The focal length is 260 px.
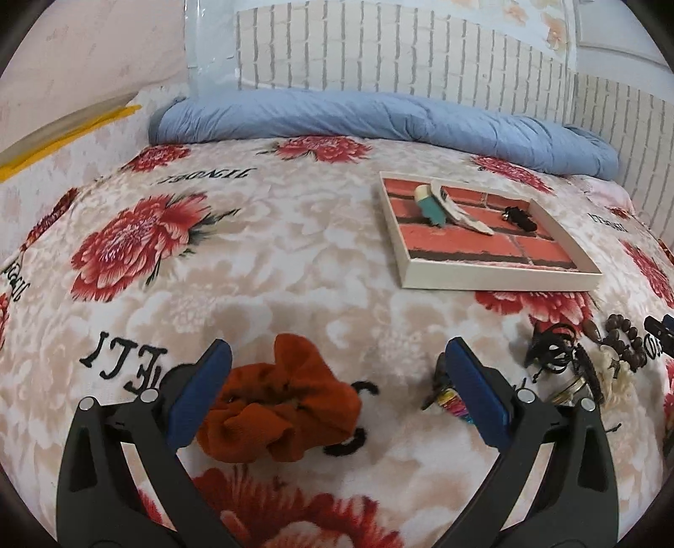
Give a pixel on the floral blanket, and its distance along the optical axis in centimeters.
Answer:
(295, 236), 31.0 centimeters

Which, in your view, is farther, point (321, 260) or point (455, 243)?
point (455, 243)

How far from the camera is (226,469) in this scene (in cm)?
11.4

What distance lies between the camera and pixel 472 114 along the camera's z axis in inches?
28.82

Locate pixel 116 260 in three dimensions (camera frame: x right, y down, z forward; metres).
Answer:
(-0.304, -0.011, 0.264)

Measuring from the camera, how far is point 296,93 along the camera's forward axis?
29.74 inches

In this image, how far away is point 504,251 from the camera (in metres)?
0.305

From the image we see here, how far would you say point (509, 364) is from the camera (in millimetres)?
182

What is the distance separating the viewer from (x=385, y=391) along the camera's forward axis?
0.169 m

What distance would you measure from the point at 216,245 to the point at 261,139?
0.582 m

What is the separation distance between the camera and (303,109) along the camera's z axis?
70.1 cm

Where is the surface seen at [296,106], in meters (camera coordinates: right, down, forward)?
(-0.128, -0.510, 0.703)

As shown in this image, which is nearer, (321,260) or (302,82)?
(321,260)

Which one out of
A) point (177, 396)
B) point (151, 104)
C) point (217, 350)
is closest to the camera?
point (177, 396)

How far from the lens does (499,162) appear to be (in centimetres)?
70.1

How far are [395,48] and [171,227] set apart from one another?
1174mm

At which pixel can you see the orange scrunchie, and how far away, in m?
(282, 405), 0.127 m

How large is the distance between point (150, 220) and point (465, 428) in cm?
47.5

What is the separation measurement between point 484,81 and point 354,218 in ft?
4.002
